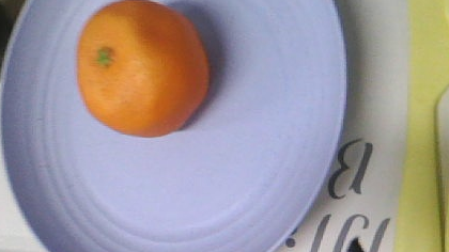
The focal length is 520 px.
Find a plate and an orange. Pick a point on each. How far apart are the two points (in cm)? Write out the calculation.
Plate: pixel (166, 217), depth ≈ 31.2 cm
Orange: pixel (142, 62), depth ≈ 25.1 cm
Difference in the image plane ≈ 8.0 cm
Depth difference = 31.2 − 25.1 = 6.1 cm
Distance = √(difference in the image plane² + depth difference²) = √(8.0² + 6.1²) = 10.1 cm
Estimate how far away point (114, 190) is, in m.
0.332
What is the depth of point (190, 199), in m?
0.305
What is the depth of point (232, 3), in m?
0.303
